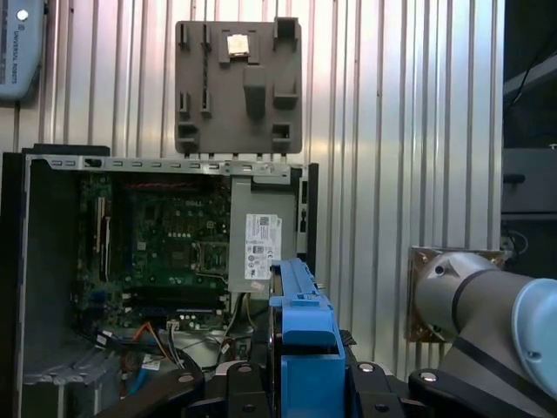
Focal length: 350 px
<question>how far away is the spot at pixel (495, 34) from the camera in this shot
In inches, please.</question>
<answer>23.4 inches</answer>
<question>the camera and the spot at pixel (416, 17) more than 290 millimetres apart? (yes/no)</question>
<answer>Yes</answer>
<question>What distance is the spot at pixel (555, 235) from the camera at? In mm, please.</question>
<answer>1455 millimetres</answer>
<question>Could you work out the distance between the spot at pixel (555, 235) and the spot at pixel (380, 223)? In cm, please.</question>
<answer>134.3 centimetres</answer>
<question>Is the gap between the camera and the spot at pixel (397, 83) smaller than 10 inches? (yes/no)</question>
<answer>No</answer>
